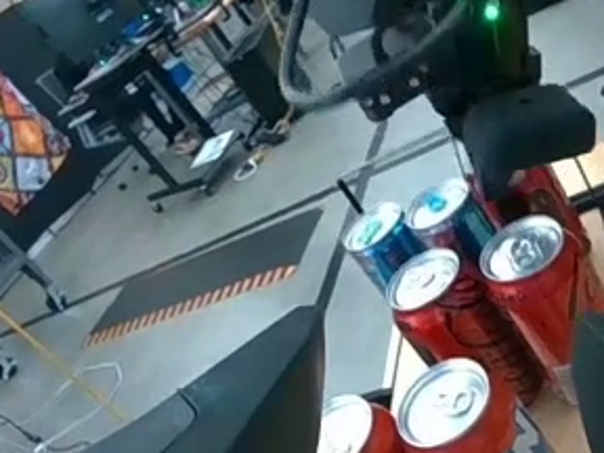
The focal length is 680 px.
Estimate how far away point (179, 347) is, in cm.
295.1
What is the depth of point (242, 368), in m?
0.081
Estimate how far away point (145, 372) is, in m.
2.922
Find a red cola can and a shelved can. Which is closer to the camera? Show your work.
Red cola can: pixel (454, 326), depth ≈ 42.9 cm
Shelved can: pixel (378, 242), depth ≈ 49.9 cm
Depths: 42.9 < 49.9
Answer: red cola can
